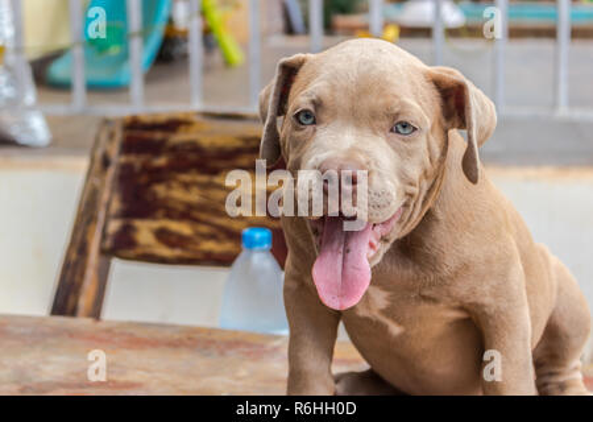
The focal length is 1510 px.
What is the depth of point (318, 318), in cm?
161.3
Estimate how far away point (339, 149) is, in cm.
142.1
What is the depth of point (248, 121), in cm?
227.9
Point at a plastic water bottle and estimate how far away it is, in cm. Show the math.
Location: (254, 288)
Edge pixels: (253, 330), (256, 227)
Size in the image = √((256 − 253)² + (330 − 227)²) = 103 px
True size ≈ 15.5 cm
Depth = focal length × true size ÷ size in the image = 1510 × 15.5 ÷ 103 = 227.2 cm
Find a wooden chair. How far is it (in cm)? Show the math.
Location: (157, 201)
Edge pixels: (52, 309), (254, 119)
Size in the image = √((254 − 52)² + (309 − 119)²) = 277 px
True size ≈ 42.4 cm
Depth = focal length × true size ÷ size in the image = 1510 × 42.4 ÷ 277 = 231.1 cm
